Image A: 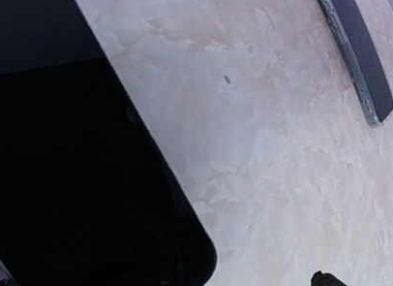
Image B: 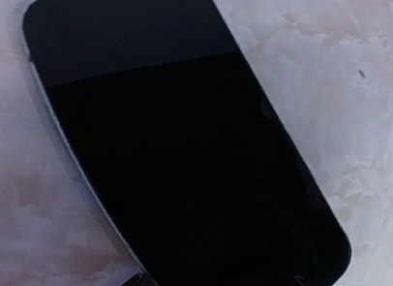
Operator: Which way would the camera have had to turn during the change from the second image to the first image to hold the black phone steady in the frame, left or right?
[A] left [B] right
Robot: A
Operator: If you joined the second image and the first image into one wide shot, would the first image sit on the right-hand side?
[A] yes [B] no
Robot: A
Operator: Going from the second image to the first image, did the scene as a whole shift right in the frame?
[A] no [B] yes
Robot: A
